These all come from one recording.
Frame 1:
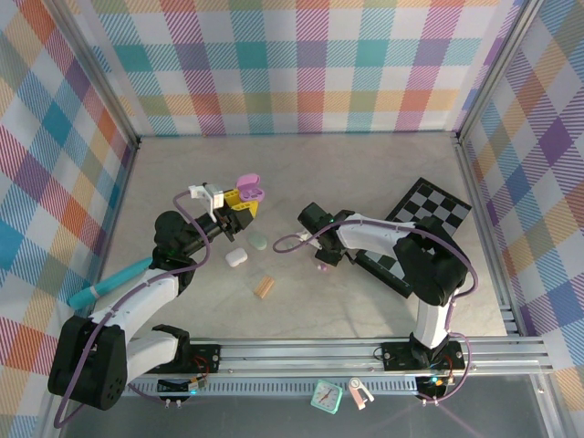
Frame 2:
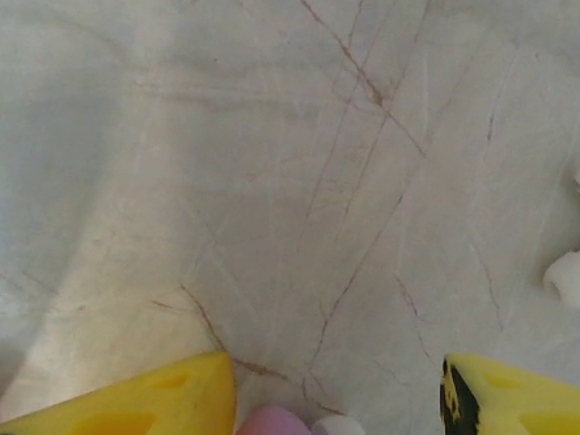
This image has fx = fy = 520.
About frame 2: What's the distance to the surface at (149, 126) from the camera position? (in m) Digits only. 0.074
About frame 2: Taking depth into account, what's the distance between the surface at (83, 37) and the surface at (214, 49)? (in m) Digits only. 0.017
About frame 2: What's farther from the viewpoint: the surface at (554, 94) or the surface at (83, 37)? surface at (554, 94)
